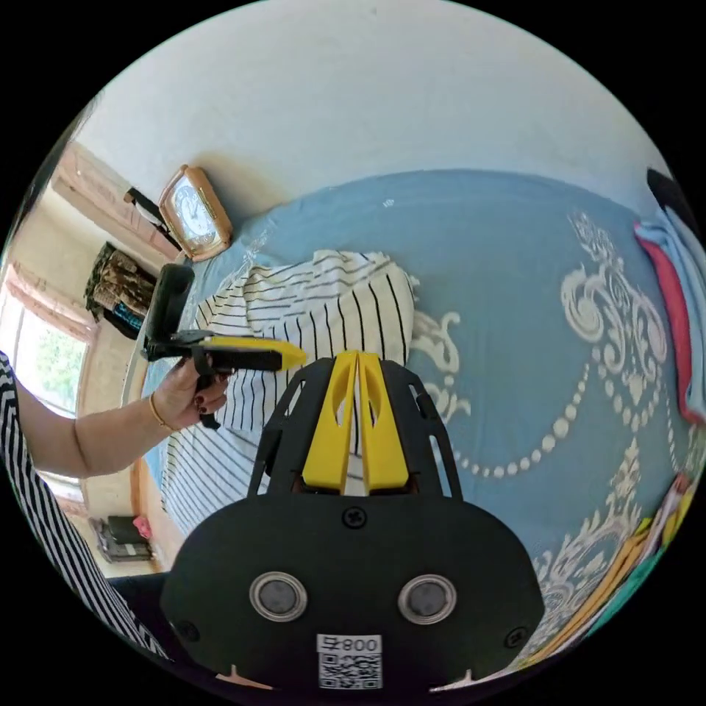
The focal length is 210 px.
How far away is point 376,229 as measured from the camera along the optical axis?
0.953ft

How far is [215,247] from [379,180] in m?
0.559

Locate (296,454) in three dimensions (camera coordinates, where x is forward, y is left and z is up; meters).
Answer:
(0.065, 0.019, -0.033)

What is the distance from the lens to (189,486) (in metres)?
0.306

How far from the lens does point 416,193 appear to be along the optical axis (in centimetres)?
27.5

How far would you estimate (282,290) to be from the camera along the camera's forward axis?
31.7 centimetres

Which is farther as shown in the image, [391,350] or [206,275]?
[206,275]

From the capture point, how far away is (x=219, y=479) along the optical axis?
0.272 metres

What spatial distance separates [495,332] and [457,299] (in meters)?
0.057

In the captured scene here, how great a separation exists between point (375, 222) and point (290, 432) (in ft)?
1.138

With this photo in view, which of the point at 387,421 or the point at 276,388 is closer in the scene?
the point at 387,421

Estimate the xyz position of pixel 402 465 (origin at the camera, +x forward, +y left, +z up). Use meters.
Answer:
(0.063, -0.018, -0.036)

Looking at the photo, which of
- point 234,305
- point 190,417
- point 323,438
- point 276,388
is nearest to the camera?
point 323,438

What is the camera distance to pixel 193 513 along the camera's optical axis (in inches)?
11.09

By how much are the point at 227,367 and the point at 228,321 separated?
0.250 m

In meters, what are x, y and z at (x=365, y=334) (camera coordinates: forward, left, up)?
(0.234, -0.017, 0.029)

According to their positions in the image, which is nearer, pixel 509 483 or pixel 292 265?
pixel 509 483

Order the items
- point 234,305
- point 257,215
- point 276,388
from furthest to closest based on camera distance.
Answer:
1. point 257,215
2. point 234,305
3. point 276,388

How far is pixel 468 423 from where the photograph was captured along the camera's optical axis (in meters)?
0.172

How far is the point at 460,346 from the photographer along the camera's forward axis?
19.6 cm

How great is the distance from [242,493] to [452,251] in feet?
1.488

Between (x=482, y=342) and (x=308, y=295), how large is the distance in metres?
0.234

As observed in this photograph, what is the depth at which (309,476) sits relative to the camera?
0.060 m
